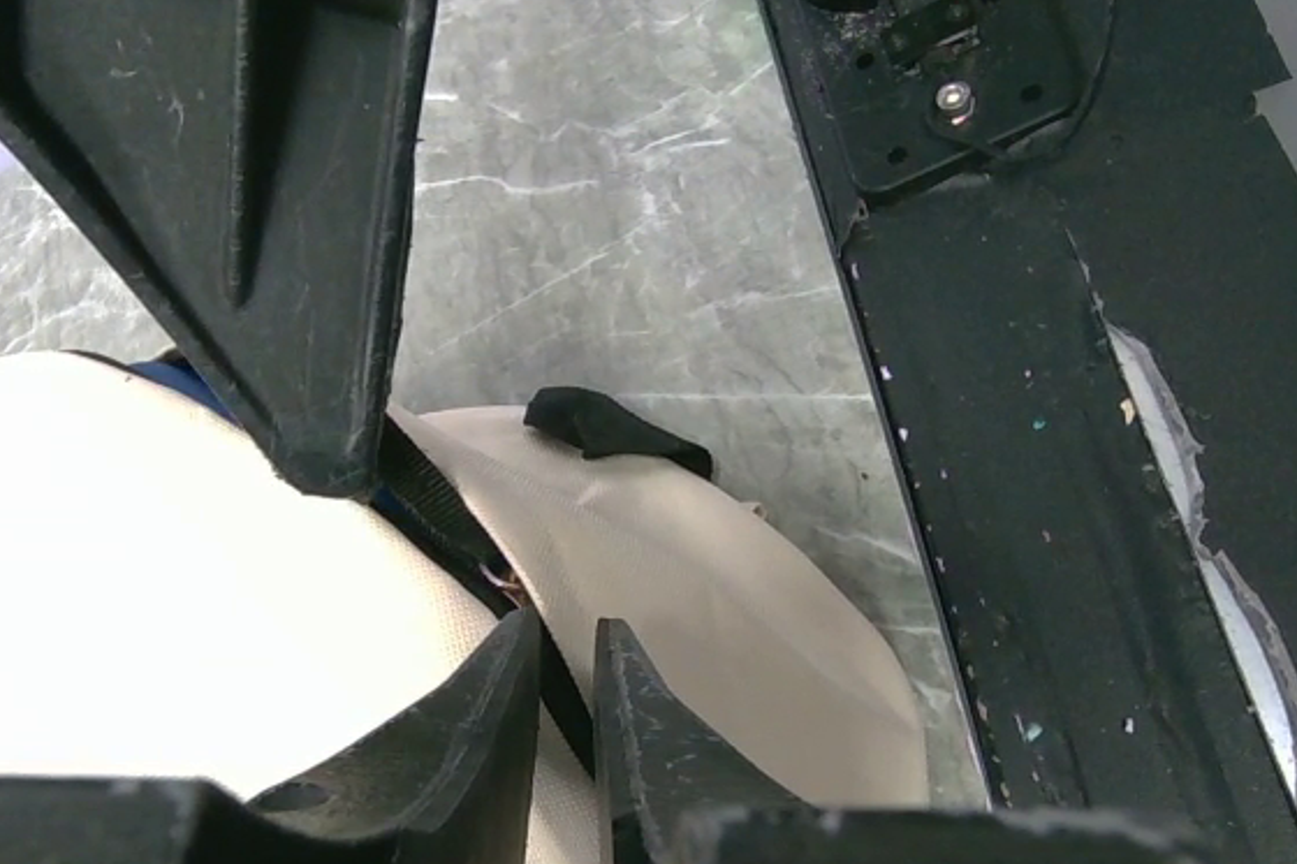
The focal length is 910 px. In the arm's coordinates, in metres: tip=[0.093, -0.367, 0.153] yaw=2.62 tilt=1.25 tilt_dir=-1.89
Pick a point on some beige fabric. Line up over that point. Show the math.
Beige fabric: at (147, 610)
Going straight down, the gripper lands at: (716, 684)
Gap right in the image ≈ -0.092 m
Gap up in the image ≈ 0.011 m
Image right, in the arm's axes = (cos(yaw), sin(yaw)) = (cos(2.62), sin(2.62)) = (-0.867, 0.498)
Image up, in the arm's axes = (-sin(yaw), cos(yaw)) = (-0.498, -0.867)
Move = gap right × image right + gap up × image up = -0.092 × (-0.867, 0.498) + 0.011 × (-0.498, -0.867) = (0.074, -0.055) m
Goal = tip + move = (0.093, -0.367) + (0.074, -0.055) = (0.167, -0.422) m
Length of the move = √(0.074² + (-0.055)²) = 0.092 m
Lined up before the move (within 0.02 m)? 0.092 ≥ 0.02, so no
